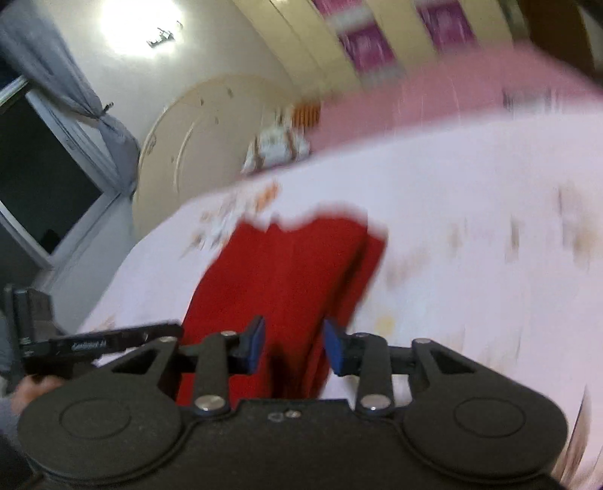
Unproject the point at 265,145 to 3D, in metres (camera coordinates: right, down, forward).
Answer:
(-0.163, -0.623, 1.452)

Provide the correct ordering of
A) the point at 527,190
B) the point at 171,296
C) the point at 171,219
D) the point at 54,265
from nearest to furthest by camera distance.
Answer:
the point at 527,190, the point at 171,296, the point at 171,219, the point at 54,265

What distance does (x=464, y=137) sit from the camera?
33.0cm

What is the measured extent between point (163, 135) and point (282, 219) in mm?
1307

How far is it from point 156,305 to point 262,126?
1827 mm

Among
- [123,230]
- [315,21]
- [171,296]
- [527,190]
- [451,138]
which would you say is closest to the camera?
[527,190]

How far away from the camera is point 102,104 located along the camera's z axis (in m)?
1.100

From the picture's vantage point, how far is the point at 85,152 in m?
1.090

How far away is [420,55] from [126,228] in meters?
2.568

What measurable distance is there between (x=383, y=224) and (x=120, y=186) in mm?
1404

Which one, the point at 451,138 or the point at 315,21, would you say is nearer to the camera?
the point at 451,138

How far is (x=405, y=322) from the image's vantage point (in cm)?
22.9

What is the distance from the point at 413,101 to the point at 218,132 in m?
1.193

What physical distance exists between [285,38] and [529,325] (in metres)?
2.854

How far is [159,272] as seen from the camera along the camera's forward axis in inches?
23.94

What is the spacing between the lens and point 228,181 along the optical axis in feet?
5.494

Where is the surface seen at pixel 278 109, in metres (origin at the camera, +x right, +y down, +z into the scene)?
(-0.144, -1.271, 2.145)

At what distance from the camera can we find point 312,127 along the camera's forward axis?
1711 millimetres

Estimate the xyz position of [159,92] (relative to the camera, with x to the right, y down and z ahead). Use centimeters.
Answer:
(-83.6, -102.7, 137.2)

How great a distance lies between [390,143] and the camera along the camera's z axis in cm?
42.3

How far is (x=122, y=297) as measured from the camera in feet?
2.128

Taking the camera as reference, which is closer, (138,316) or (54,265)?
(138,316)
